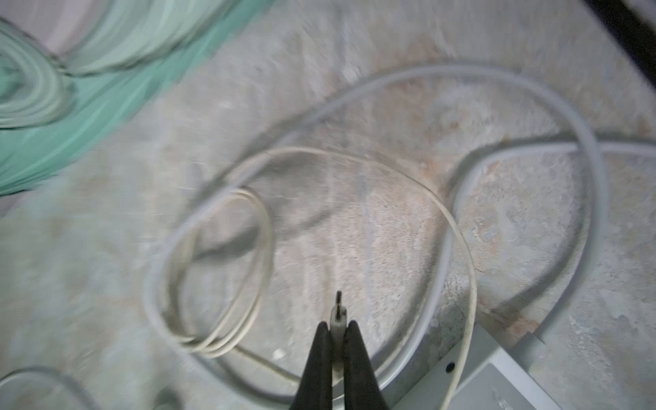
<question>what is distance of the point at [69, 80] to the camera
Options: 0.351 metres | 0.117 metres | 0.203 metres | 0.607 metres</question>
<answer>0.203 metres</answer>
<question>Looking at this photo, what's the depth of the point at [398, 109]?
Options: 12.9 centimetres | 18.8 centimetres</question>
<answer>18.8 centimetres</answer>
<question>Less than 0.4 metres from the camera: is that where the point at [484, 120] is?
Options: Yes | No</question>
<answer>Yes</answer>
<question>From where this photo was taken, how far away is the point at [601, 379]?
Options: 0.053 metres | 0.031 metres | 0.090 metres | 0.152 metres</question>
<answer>0.152 metres</answer>
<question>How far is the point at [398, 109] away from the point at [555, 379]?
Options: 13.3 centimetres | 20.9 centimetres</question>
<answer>20.9 centimetres</answer>
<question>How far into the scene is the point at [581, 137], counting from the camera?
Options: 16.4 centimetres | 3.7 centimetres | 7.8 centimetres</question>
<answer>16.4 centimetres</answer>
